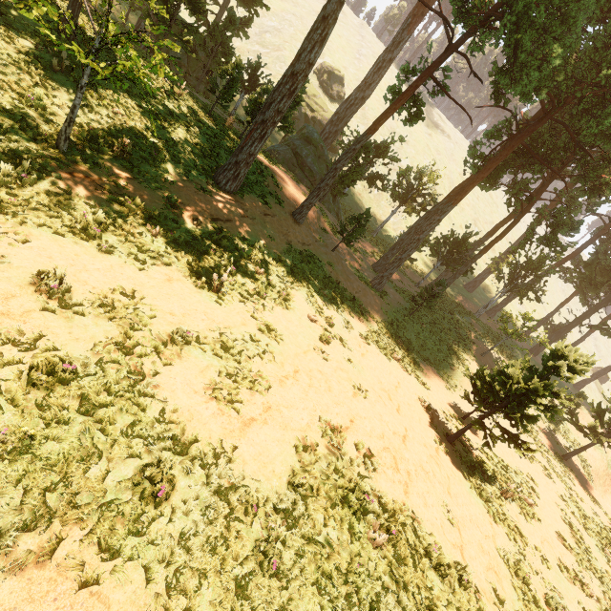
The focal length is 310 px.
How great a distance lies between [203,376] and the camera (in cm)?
663

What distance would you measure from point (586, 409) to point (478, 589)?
126ft

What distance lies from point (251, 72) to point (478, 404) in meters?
30.2

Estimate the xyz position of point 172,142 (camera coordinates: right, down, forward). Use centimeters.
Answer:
(-584, -713, 1339)

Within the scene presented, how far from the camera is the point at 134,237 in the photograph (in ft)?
29.4

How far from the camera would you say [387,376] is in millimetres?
14328

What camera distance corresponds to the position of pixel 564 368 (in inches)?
425

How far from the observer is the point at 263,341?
920 centimetres

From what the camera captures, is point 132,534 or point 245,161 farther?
point 245,161

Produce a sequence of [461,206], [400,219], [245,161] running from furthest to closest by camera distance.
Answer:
[461,206] → [400,219] → [245,161]

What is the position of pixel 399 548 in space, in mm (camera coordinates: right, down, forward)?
(1924, 4971, 6250)

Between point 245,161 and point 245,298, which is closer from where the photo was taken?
point 245,298

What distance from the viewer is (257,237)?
14.2 meters

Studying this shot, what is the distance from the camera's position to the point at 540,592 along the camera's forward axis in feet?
31.1

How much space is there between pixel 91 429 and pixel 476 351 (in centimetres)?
2982

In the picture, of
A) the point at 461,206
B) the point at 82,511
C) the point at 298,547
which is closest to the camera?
the point at 82,511

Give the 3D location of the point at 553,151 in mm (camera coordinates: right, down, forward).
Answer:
(17511, -10898, 21594)

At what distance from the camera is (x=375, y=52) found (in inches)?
2638

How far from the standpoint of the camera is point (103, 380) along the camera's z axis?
5.11 meters

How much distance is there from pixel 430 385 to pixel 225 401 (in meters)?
14.7

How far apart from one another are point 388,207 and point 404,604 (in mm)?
43769

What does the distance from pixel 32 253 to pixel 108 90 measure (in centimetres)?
953

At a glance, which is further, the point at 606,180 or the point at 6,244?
the point at 606,180
